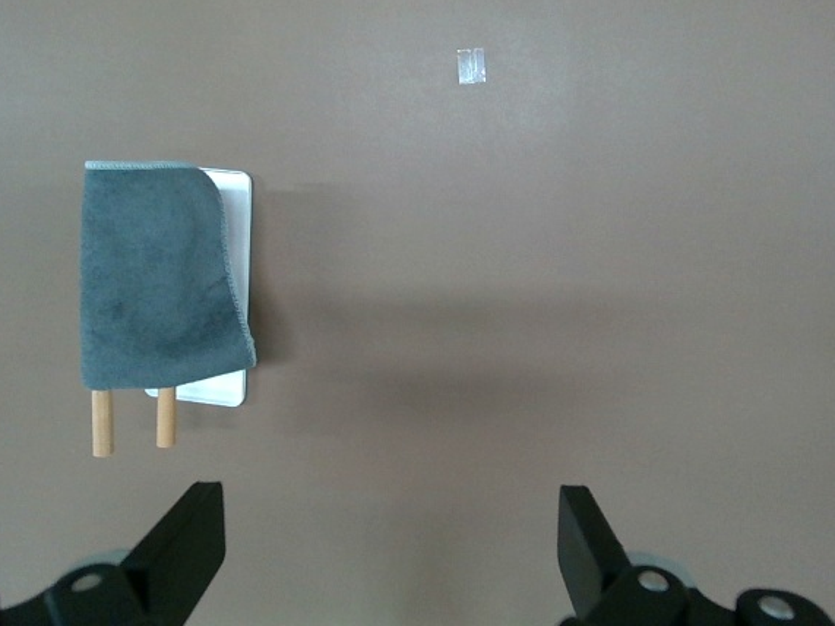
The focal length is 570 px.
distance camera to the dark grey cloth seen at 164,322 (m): 0.459
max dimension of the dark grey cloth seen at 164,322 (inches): 7.1
